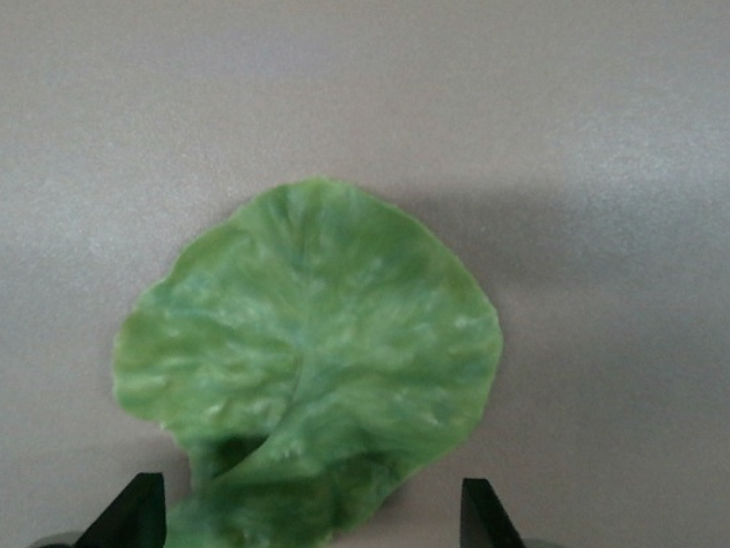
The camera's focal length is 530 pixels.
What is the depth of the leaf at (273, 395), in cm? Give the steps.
Physical size ~ 10.2 cm
Endpoints: (170, 271), (372, 513)
Size in the image = sqrt((372 - 170)**2 + (513 - 271)**2) = 315 px
Distance from the camera = focal length * physical size / size in the image = 530 * 10.2 / 315 = 17.2 cm
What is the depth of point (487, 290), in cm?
17.6
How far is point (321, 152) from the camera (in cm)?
16.8
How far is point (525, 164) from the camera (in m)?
0.170
